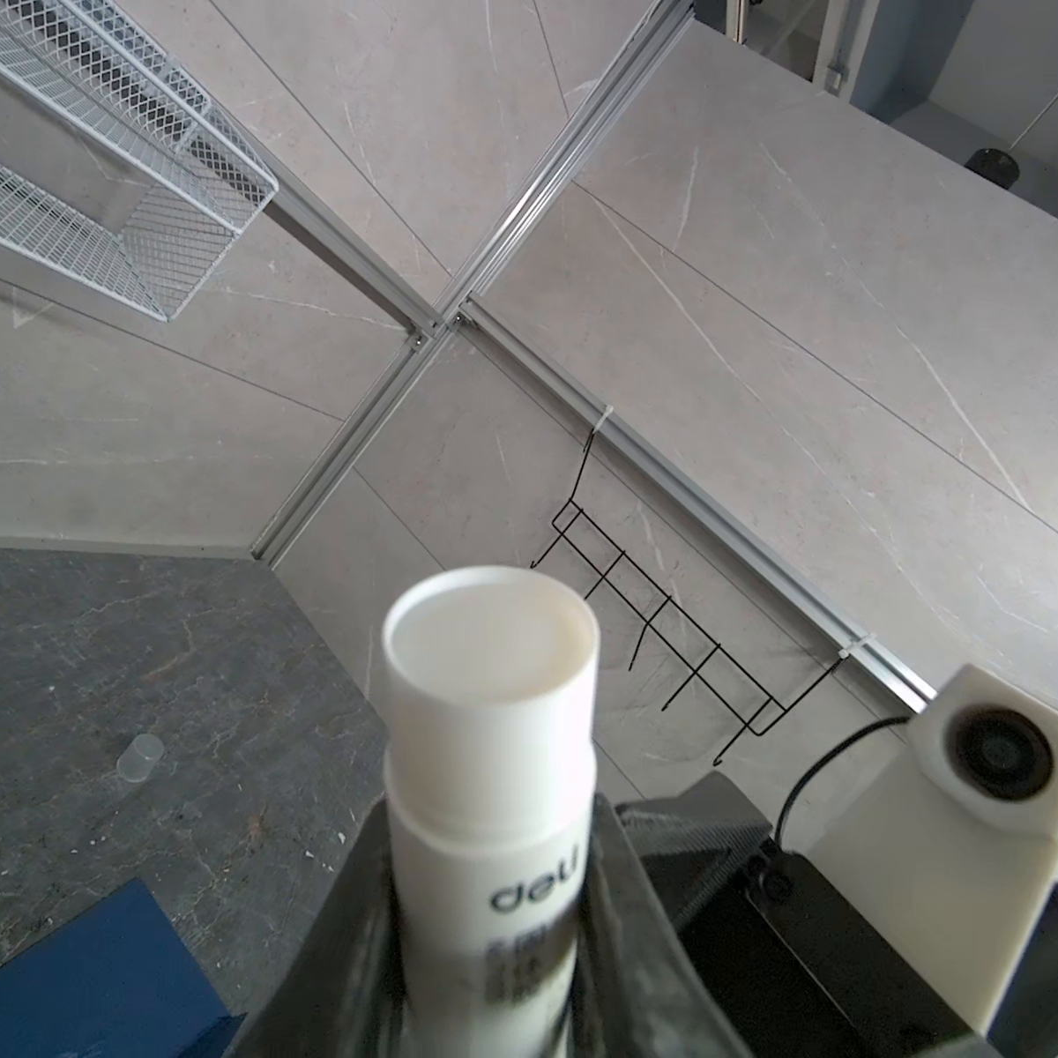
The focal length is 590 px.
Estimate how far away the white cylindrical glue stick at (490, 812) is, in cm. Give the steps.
Real size ≈ 2.1 cm
Endpoints: (390, 812), (590, 812)
Size in pixels = 590 - 390 = 200 px
Distance = focal length · real size / size in pixels = 590 · 2.1 / 200 = 6.2 cm
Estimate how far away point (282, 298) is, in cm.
66.4
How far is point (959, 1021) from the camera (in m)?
0.14
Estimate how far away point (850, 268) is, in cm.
70.9
